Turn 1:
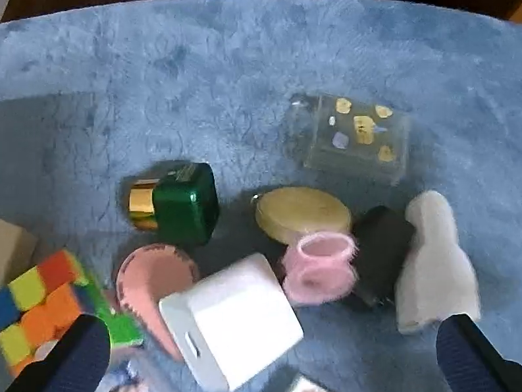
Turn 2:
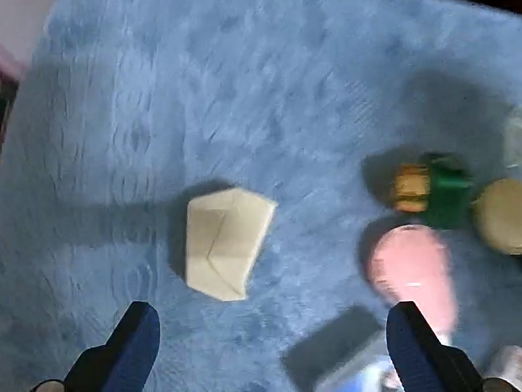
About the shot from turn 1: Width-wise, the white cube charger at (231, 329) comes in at 6 cm.
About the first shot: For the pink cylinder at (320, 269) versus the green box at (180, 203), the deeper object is the green box.
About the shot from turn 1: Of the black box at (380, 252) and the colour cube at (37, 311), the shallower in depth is the colour cube.
